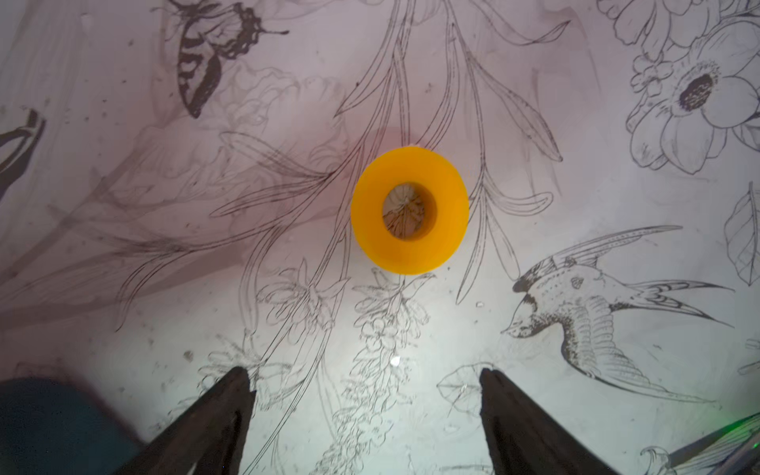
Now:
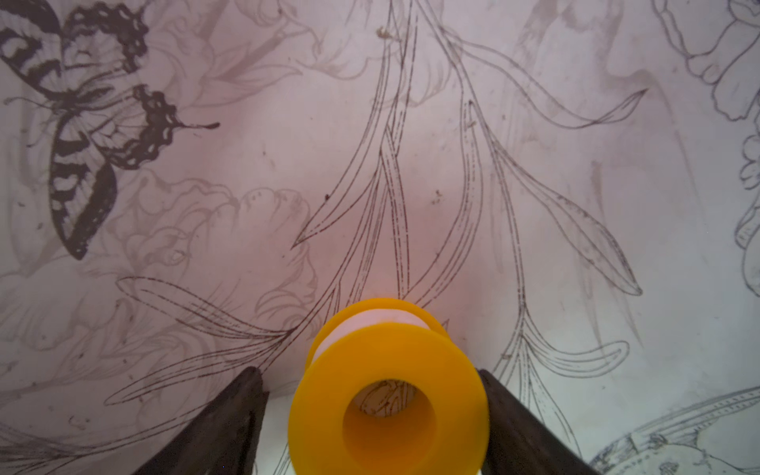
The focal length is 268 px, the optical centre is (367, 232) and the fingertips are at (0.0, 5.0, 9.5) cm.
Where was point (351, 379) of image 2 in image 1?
[387, 183]
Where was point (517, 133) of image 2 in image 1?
[483, 46]
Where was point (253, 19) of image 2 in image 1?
out of view
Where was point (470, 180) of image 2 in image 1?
[451, 77]
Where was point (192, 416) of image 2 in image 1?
[265, 227]
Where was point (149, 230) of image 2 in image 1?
[241, 101]
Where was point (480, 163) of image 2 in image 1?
[458, 66]
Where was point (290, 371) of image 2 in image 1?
[330, 200]
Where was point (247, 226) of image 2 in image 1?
[305, 101]
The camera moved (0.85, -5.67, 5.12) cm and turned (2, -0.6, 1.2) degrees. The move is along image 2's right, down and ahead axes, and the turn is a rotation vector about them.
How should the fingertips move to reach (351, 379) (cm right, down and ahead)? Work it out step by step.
Same point in image 1: (387, 183)
Lens distortion: small, but non-square pixels can throw off triangulation
Depth ≈ 7.2 cm
Right of the camera ≈ -0.4 cm
Down from the camera ≈ 3.7 cm
Offset = (right, down, depth) − fingertips = (-0.4, 3.7, 7.2) − (0.0, 5.0, 9.5) = (-0.4, -1.3, -2.3) cm
Would closing now pinch that exact spot? no
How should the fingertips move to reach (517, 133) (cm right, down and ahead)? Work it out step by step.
Same point in image 1: (483, 46)
Lens distortion: small, but non-square pixels can throw off triangulation
Depth ≈ 9.4 cm
Right of the camera ≈ 5.3 cm
Down from the camera ≈ -3.3 cm
Offset = (right, down, depth) − fingertips = (5.3, -3.3, 9.4) − (0.0, 5.0, 9.5) = (5.3, -8.3, -0.1) cm
Would closing now pinch that exact spot? no
